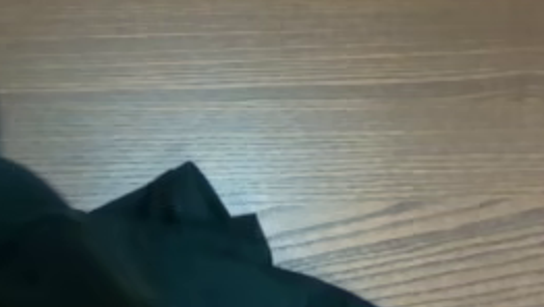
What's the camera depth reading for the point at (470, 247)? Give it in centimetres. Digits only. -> 54.5
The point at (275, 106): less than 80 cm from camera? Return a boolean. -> true
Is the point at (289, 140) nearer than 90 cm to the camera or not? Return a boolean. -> true
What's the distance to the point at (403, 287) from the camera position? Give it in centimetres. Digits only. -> 52.3
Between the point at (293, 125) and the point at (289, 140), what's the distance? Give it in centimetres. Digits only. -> 1.2
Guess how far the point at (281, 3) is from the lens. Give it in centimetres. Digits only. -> 55.1
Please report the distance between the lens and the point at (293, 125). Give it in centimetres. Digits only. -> 52.9
